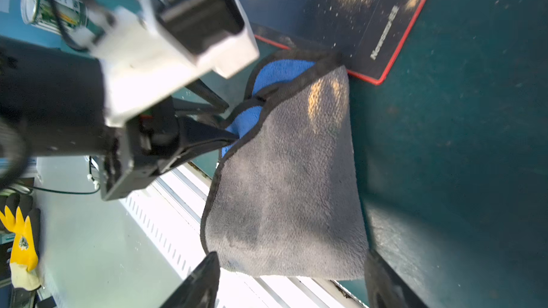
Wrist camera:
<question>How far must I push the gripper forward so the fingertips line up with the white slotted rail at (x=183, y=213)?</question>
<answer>15 cm</answer>
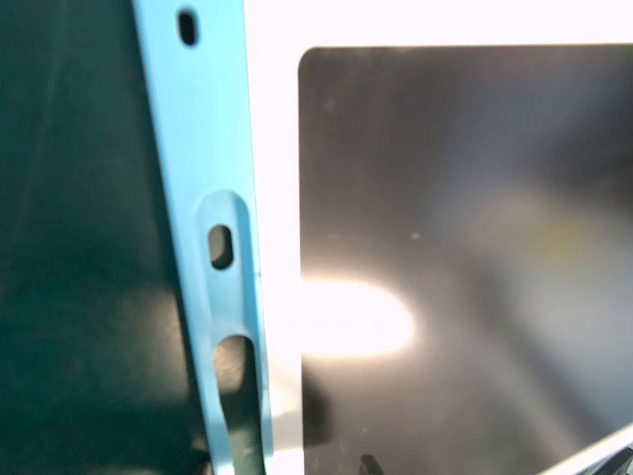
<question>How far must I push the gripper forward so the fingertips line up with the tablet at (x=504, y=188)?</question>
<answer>3 cm</answer>
